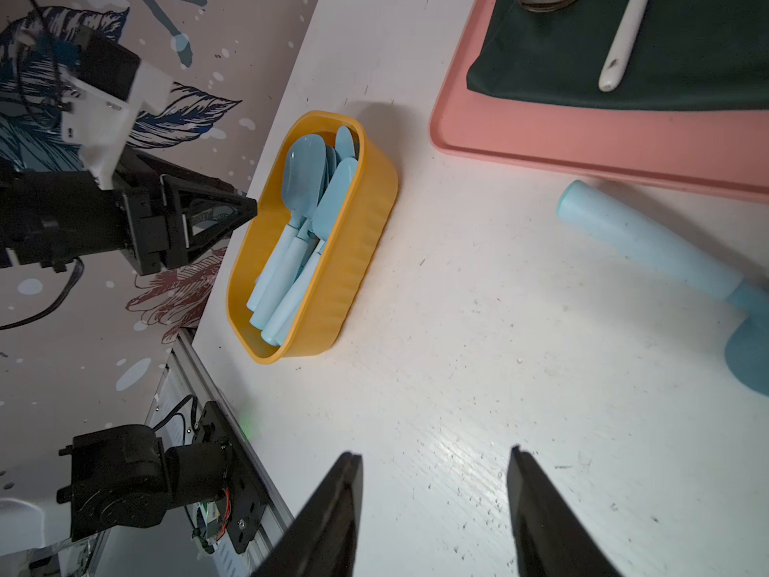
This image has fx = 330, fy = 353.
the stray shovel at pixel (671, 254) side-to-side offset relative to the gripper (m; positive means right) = 0.134
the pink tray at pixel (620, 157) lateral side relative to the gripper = right
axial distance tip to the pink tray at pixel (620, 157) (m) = 0.176
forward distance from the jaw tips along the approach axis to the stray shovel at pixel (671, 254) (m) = 0.110
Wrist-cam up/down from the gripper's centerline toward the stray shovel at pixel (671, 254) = up
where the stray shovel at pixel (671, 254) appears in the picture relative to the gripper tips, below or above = above
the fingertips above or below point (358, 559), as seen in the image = above
